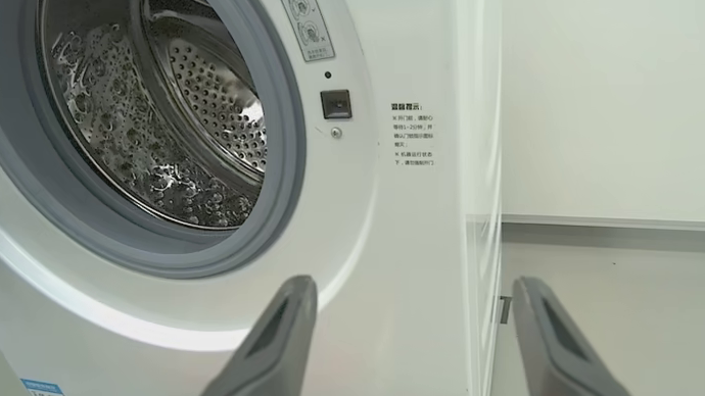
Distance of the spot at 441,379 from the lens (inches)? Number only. 17.5
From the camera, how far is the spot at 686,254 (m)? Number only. 0.956
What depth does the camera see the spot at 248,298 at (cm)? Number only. 49.5
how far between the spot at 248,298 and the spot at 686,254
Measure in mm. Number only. 902
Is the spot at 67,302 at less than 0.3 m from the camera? No.
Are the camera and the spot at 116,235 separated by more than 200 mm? Yes.
